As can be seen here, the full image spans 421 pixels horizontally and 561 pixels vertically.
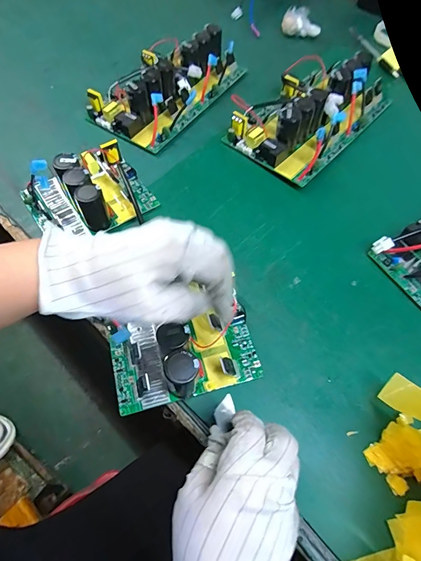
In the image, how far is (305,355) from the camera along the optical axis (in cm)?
35.5

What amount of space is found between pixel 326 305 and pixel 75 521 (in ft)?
1.317

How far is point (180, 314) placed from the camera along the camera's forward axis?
23.9 centimetres

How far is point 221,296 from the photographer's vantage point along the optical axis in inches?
10.28

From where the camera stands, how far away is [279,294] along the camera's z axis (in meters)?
0.389

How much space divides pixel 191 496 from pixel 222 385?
0.350 ft

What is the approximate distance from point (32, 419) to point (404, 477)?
0.994 m

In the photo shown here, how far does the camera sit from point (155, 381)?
335mm

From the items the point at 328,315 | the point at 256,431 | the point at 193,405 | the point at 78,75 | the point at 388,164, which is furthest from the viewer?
the point at 78,75

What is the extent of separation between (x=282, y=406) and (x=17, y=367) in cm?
101.0

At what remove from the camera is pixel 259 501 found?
0.224 m

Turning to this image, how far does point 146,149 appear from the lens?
1.630 feet

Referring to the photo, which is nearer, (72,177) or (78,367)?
(72,177)

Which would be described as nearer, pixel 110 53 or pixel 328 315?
pixel 328 315

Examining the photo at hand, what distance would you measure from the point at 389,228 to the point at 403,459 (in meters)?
0.262

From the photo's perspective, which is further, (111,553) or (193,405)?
(111,553)

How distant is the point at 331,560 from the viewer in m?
0.275

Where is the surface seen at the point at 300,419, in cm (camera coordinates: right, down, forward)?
(8.4, 12.9, 32.8)

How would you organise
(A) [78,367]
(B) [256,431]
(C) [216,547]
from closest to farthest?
1. (C) [216,547]
2. (B) [256,431]
3. (A) [78,367]

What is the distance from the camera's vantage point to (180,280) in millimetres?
248

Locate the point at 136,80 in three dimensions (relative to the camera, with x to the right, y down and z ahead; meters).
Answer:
(-0.104, -0.280, 0.495)

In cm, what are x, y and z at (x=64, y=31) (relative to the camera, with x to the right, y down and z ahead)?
(-27.3, -46.5, 66.1)

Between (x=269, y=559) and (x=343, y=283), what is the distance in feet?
0.884
